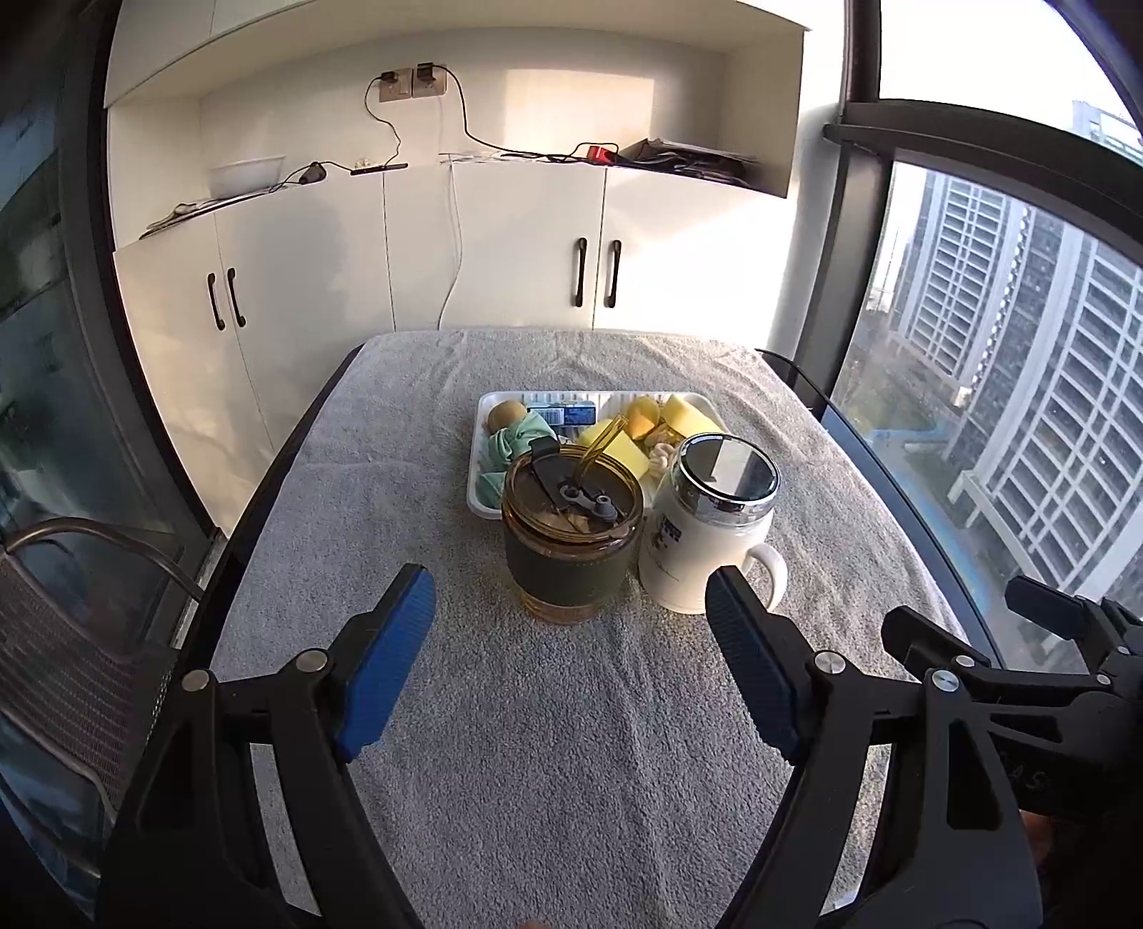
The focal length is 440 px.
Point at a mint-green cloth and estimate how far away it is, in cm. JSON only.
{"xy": [501, 446], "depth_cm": 37.3}
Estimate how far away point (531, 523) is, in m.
0.247
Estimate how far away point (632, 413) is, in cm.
47.4
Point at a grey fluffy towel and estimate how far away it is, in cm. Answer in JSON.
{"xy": [585, 775], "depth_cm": 22.0}
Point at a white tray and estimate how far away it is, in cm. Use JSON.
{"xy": [609, 401], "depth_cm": 51.5}
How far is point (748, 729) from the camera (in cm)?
24.2
